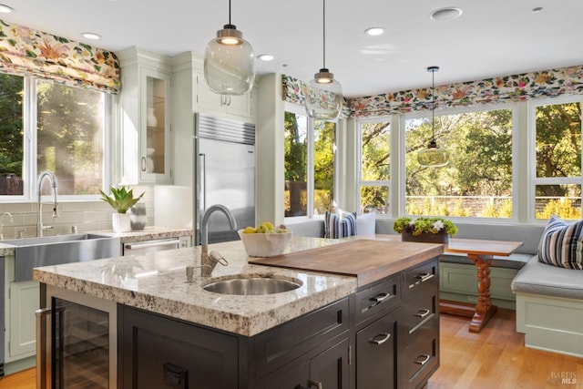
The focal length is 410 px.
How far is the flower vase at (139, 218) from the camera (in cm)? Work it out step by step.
Endpoints: (138, 202), (140, 230)
Physical size ≈ 25.5 cm
Size in the image = sqrt((140 - 138)^2 + (230 - 202)^2) = 28 px
Distance = focal length * physical size / size in the image = 410 * 25.5 / 28 = 373.4 cm
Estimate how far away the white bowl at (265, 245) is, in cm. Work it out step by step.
Endpoints: (239, 235), (291, 235)
Physical size ≈ 25.7 cm
Size in the image = 291 - 239 = 52 px
Distance = focal length * physical size / size in the image = 410 * 25.7 / 52 = 202.6 cm
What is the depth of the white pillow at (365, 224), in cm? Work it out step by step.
Endpoints: (366, 213), (366, 235)
Physical size ≈ 29.3 cm
Size in the image = 235 - 213 = 22 px
Distance = focal length * physical size / size in the image = 410 * 29.3 / 22 = 546.0 cm
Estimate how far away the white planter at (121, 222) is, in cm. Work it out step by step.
Endpoints: (121, 213), (121, 233)
Physical size ≈ 17.0 cm
Size in the image = 233 - 213 = 20 px
Distance = focal length * physical size / size in the image = 410 * 17.0 / 20 = 348.5 cm
